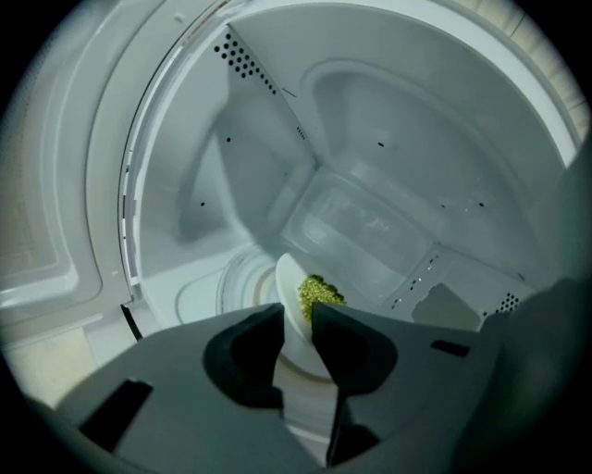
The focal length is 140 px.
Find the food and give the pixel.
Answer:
[319, 294]

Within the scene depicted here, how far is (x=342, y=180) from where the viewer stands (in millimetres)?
227

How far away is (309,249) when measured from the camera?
27.1cm

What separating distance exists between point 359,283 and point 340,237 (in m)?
0.104

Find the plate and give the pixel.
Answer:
(288, 277)

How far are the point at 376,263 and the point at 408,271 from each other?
6.9 cm

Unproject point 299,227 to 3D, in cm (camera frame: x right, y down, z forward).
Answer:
(0.8, -2.2, 27.1)

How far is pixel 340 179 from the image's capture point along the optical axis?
226 mm

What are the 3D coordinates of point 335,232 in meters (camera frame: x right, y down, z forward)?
(0.077, -0.011, 0.263)

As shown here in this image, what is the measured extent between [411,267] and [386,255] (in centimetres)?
5.8

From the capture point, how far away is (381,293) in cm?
24.8

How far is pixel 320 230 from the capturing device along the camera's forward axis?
26.8 cm

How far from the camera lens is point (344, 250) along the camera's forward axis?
0.263 metres

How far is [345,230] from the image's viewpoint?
0.257 metres

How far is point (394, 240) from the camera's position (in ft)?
0.755

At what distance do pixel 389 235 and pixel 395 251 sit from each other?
3.3 centimetres
